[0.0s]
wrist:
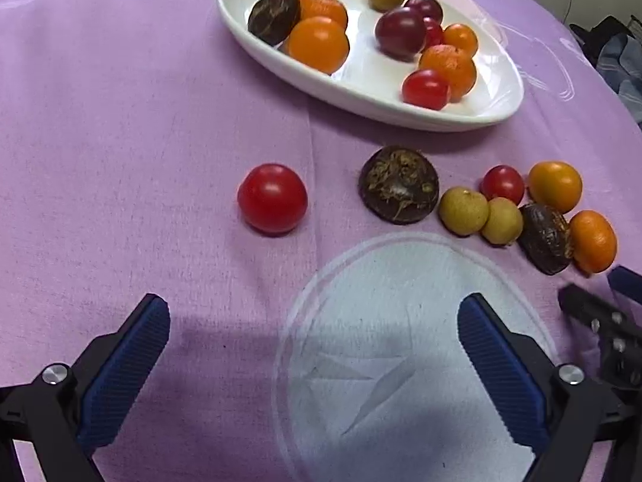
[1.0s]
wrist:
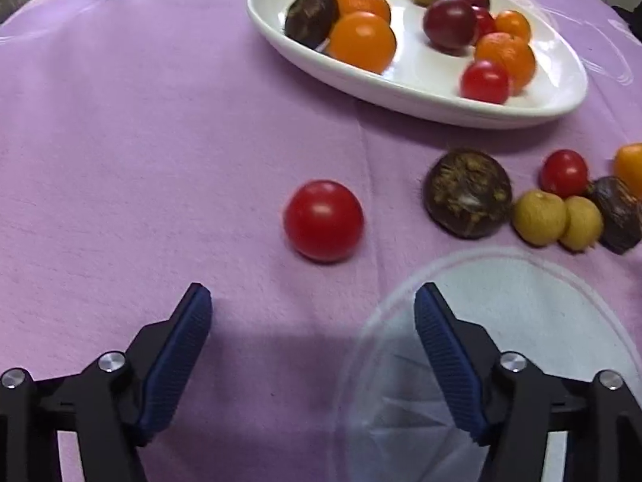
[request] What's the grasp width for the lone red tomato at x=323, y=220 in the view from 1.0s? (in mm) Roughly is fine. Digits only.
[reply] 31
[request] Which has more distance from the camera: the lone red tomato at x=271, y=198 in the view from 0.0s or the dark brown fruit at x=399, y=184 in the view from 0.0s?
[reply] dark brown fruit
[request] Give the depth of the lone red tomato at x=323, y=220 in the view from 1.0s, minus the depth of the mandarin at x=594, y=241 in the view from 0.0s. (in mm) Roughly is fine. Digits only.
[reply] -51
